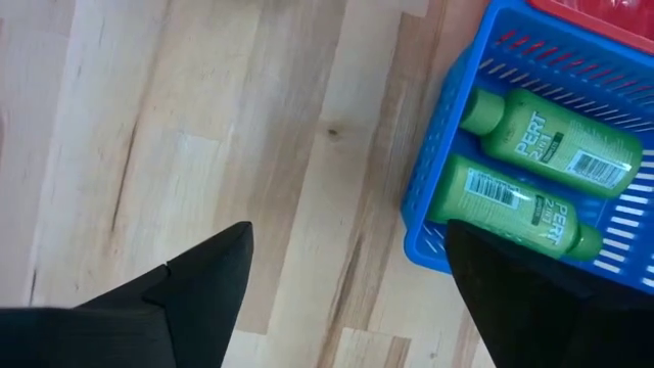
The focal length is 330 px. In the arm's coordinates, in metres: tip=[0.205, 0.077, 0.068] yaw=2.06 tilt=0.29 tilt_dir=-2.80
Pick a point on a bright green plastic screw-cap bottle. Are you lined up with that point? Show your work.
Bright green plastic screw-cap bottle: at (536, 136)
Where the gripper would land: (337, 204)
Error right in the image ≈ 0.099 m
Error up in the image ≈ 0.037 m
Image right, in the arm's axes = (cos(yaw), sin(yaw)) = (cos(2.06), sin(2.06)) = (-0.470, 0.883)
Image up, in the arm's axes = (-sin(yaw), cos(yaw)) = (-0.883, -0.470)
Move = error right × image right + error up × image up = 0.099 × (-0.470, 0.883) + 0.037 × (-0.883, -0.470) = (-0.079, 0.070) m
New position = tip + move = (0.205, 0.077) + (-0.079, 0.070) = (0.126, 0.147) m
Length of the move = √((-0.079)² + 0.070²) = 0.106 m
Lined up (within 0.02 m)? 0.106 ≥ 0.02, so no
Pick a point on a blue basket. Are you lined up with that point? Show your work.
Blue basket: at (529, 52)
Where the gripper would land: (337, 204)
Error right in the image ≈ 0.086 m
Error up in the image ≈ 0.074 m
Image right, in the arm's axes = (cos(yaw), sin(yaw)) = (cos(2.06), sin(2.06)) = (-0.470, 0.883)
Image up, in the arm's axes = (-sin(yaw), cos(yaw)) = (-0.883, -0.470)
Move = error right × image right + error up × image up = 0.086 × (-0.470, 0.883) + 0.074 × (-0.883, -0.470) = (-0.106, 0.041) m
New position = tip + move = (0.205, 0.077) + (-0.106, 0.041) = (0.099, 0.118) m
Length of the move = √((-0.106)² + 0.041²) = 0.114 m
Lined up (within 0.02 m)? 0.114 ≥ 0.02, so no
